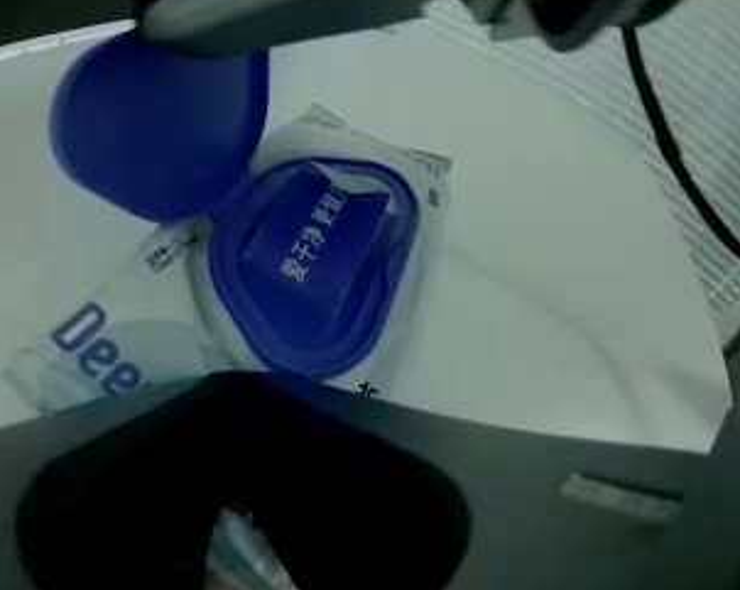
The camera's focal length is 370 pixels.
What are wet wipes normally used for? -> Cleaning hands or surfaces
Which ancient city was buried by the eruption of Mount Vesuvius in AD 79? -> Pompeii was buried by the eruption of Mount Vesuvius in AD 79.
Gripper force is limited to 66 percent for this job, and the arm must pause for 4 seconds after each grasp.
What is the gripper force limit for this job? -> 66 percent
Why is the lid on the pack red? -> The lid isn't red; it is blue.
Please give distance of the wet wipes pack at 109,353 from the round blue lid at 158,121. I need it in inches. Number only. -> 3.2
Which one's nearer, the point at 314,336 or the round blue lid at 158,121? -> round blue lid at 158,121
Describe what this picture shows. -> A pack of wipes with its blue lid flipped open lies on a white surface, with dark gripper fingers at the bottom edge.
